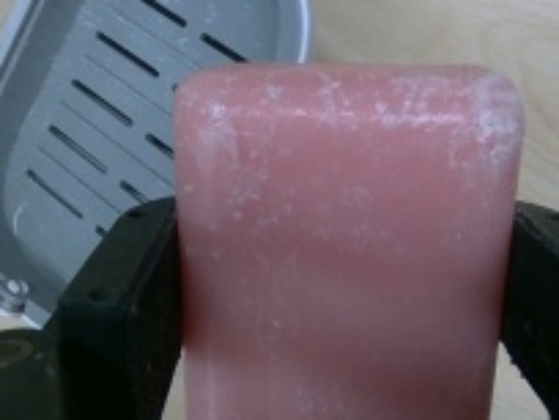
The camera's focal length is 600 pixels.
**Question:** Estimate the distance from the camera to the open soap box located at column 105, row 135.
**Answer:** Close to 18.1 centimeters.

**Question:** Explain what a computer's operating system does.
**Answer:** An operating system manages a computer's hardware and lets other programs run on it.

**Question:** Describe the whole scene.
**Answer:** A pink block with whitish marks on its surface fills the middle of the view, held between black gripper fingers on the left and right. Behind it at the upper left is a grey tray with rows of slots. Both are above a pale surface that looks like wood.

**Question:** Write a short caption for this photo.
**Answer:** A gripper holds a pink block near a grey slotted tray.

**Question:** What depth does the camera see the spot at pixel column 105, row 168 at?
**Answer:** I'd say 18.2 centimeters.

**Question:** Give me the depth of the spot at pixel column 557, row 245.
**Answer:** That's 7.9 centimeters.

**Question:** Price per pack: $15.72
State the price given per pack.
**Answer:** The price is $15.72 per pack.

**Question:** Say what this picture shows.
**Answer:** A pink, rounded block that looks like a bar of soap is held between two dark gripper fingers, with a grey slotted tray behind it.

